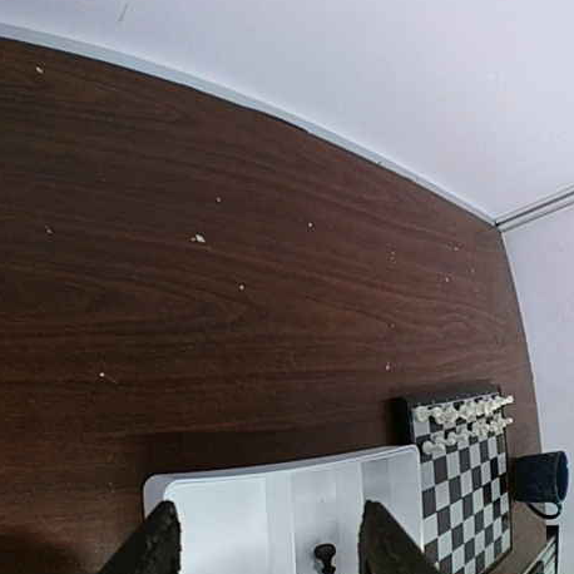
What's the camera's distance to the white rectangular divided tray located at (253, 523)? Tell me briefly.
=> It's roughly 305 mm from the lens.
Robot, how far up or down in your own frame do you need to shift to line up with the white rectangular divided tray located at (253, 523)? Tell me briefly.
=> Target offset 198 mm down.
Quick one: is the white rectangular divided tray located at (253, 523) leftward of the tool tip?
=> yes
